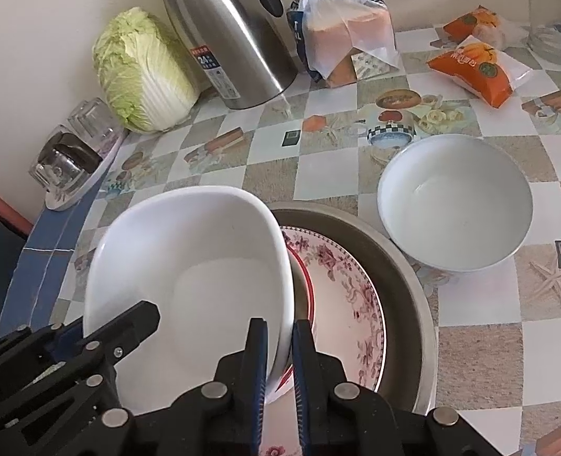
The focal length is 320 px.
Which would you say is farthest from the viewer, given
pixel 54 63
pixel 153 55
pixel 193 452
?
pixel 54 63

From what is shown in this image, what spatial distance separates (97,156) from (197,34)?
0.321 meters

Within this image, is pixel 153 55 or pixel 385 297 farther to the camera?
pixel 153 55

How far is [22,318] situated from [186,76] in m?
0.530

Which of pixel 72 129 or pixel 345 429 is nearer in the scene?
pixel 345 429

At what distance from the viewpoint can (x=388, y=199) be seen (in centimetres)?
22.3

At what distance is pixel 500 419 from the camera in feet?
0.495

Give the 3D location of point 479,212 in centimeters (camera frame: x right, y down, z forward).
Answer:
(15.3, -1.3, 21.4)

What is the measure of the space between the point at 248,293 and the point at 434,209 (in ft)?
0.522

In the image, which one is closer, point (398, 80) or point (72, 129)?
point (398, 80)

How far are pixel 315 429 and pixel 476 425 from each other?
17.6 centimetres

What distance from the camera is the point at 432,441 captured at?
5.6cm

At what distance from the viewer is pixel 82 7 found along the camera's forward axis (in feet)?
1.401

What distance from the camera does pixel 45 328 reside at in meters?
0.136

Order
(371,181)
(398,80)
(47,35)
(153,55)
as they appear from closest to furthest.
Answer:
1. (371,181)
2. (398,80)
3. (153,55)
4. (47,35)

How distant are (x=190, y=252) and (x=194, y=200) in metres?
0.036

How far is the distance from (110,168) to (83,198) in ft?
0.265

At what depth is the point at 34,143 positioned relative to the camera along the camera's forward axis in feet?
2.583

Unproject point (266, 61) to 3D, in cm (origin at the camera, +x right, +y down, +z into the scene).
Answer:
(-1.9, -23.1, 40.5)

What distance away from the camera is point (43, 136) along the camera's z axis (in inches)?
29.86

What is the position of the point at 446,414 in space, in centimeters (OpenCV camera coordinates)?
(4.2, 4.6, 6.3)

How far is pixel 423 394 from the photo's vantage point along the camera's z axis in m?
0.140

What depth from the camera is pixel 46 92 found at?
614 millimetres
